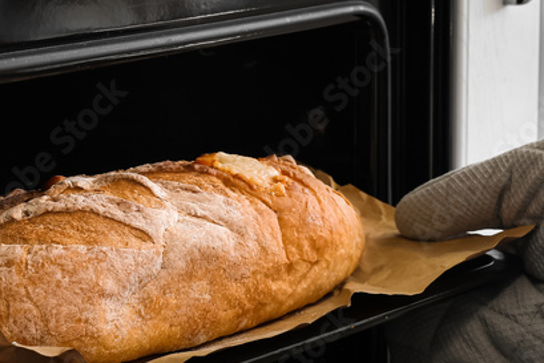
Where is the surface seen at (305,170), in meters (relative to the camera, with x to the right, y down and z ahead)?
(0.03, -0.01, 0.95)

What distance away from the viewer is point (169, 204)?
2.70ft

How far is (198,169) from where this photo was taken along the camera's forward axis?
0.89 metres

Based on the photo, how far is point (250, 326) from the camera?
853 mm

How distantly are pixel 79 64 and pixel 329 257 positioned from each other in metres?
0.28

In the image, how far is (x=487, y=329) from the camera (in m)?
1.03

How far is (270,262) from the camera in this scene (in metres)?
0.85

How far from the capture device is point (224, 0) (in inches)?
34.8

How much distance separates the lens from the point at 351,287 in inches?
37.6

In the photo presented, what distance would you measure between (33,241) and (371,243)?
1.22 ft

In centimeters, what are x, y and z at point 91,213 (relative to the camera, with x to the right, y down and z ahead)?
(-13, 2, 79)

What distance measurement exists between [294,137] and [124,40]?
350 mm

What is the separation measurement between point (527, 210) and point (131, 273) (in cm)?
41

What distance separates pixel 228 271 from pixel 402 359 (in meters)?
0.35

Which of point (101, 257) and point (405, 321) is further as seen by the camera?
point (405, 321)

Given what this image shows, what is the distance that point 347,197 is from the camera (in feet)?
3.51

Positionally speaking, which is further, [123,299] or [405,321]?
[405,321]

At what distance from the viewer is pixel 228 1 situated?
34.9 inches

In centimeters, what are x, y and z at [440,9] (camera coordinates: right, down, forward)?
(17, -18, 111)

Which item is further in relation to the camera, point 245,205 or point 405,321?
point 405,321

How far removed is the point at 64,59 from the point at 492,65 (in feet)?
1.90
